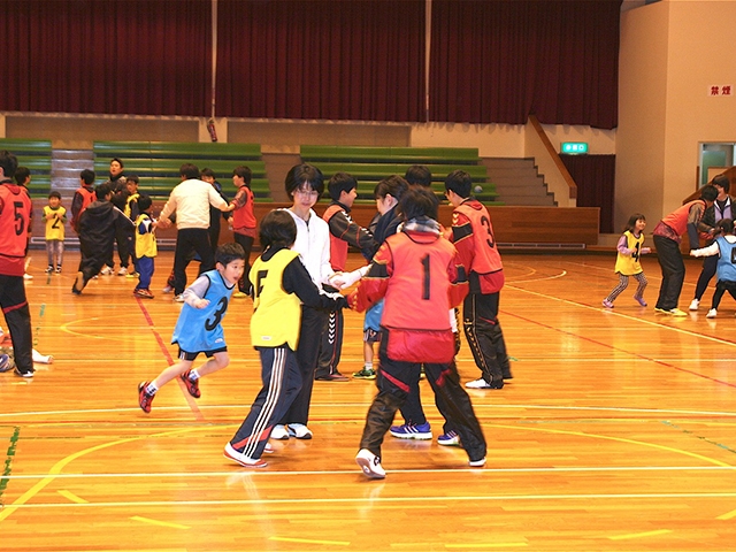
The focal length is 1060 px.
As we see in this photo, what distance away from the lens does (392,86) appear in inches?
1022

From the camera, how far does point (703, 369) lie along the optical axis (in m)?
8.55

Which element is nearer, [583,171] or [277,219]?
[277,219]

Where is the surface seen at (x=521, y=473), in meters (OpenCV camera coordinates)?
(0.76, 0.98, 5.25)

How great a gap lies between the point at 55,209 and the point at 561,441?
38.3 ft

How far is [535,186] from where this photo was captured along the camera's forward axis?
1006 inches

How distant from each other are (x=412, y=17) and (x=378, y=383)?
72.1 ft

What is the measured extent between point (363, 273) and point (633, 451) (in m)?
1.74

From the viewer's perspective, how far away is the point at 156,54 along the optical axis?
82.6ft

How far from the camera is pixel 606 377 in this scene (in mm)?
8141

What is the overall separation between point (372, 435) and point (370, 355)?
309 centimetres

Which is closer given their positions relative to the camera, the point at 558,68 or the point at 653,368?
the point at 653,368

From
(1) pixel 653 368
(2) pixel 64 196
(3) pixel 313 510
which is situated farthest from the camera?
(2) pixel 64 196

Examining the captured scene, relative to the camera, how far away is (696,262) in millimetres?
21203

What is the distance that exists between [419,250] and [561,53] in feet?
73.7

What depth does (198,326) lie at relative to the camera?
21.1ft

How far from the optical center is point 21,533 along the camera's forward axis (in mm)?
4156

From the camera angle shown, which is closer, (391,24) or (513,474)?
(513,474)

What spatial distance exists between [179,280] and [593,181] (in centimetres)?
1594

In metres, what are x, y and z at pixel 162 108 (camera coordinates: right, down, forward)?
(-4.88, -3.98, 25.23)

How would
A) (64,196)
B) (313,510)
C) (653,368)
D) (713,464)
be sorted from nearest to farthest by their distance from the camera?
1. (313,510)
2. (713,464)
3. (653,368)
4. (64,196)

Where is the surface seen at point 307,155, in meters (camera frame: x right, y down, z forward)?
(-1.44, -2.86, 25.28)

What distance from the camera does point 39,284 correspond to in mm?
14594
